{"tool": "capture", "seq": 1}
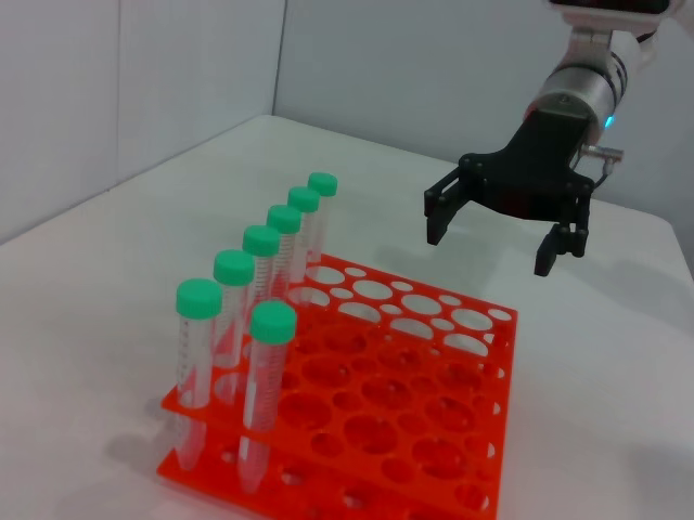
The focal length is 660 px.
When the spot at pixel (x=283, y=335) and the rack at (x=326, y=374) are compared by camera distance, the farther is the rack at (x=326, y=374).
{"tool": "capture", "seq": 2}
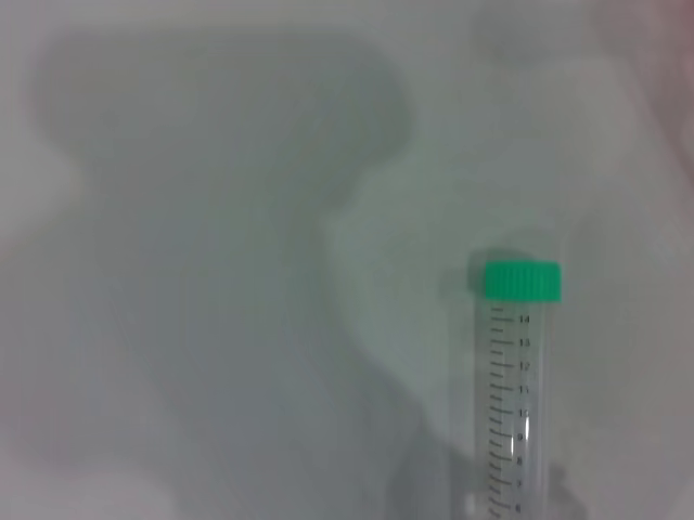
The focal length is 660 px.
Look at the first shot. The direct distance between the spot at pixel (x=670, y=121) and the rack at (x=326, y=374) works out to 68.6 cm.
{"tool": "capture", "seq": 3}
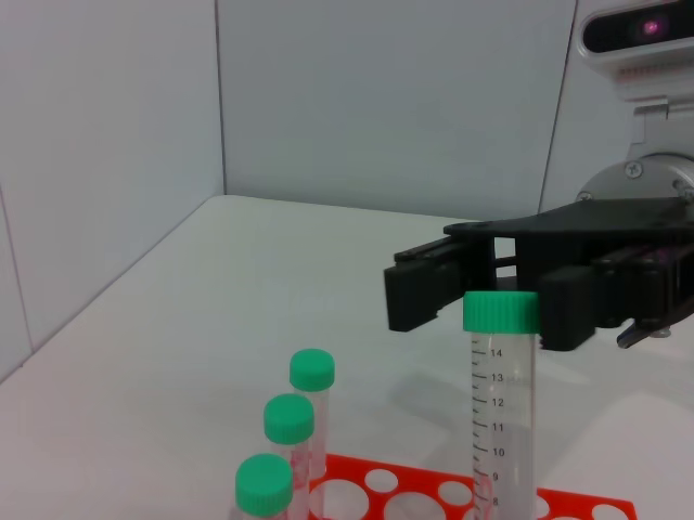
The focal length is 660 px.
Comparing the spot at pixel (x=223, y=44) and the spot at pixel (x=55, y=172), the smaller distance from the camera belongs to the spot at pixel (x=55, y=172).
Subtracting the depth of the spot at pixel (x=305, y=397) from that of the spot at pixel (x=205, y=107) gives 43.0 cm.
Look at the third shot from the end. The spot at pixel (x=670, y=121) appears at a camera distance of 85.8 cm.
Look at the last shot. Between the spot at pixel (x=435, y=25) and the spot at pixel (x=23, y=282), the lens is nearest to the spot at pixel (x=23, y=282).
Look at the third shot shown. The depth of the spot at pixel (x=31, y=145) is 45.2 cm.
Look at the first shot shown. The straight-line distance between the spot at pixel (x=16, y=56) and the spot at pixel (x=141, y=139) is 19.8 cm.
